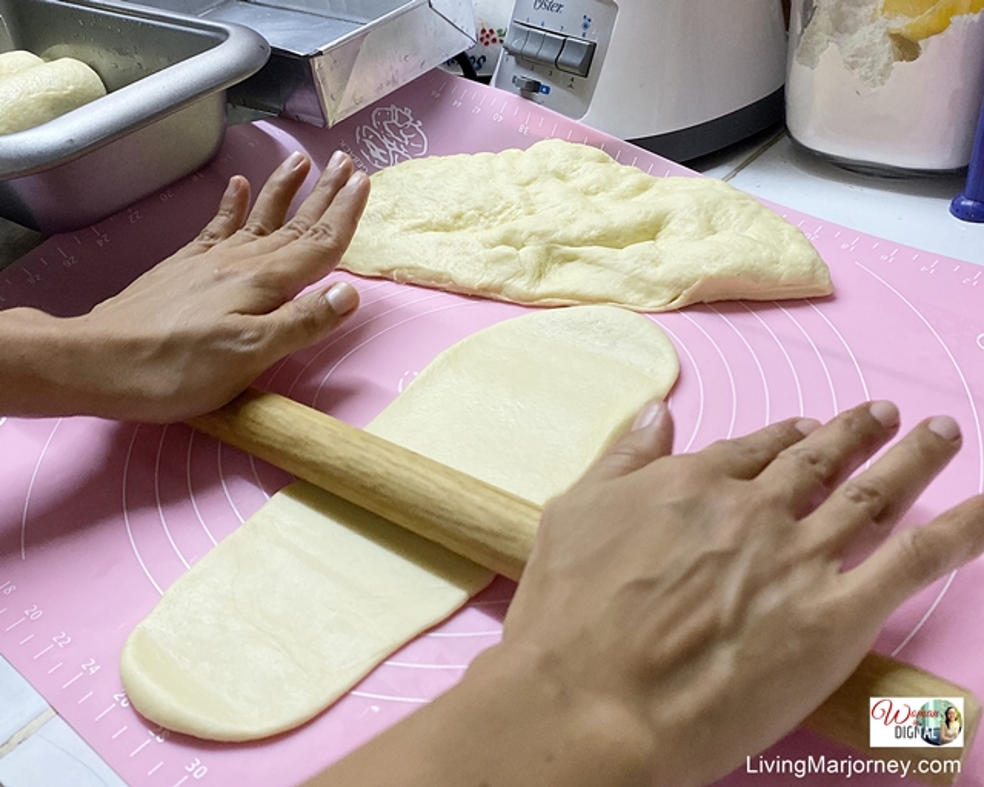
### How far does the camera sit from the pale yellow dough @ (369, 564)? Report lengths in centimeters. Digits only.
48.3

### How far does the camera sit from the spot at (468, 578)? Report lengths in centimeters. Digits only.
47.7

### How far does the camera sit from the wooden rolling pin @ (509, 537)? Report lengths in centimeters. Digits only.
44.9

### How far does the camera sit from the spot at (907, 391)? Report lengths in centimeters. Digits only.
53.7

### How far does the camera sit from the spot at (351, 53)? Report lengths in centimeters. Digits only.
67.0

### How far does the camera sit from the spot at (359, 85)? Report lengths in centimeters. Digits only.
68.8

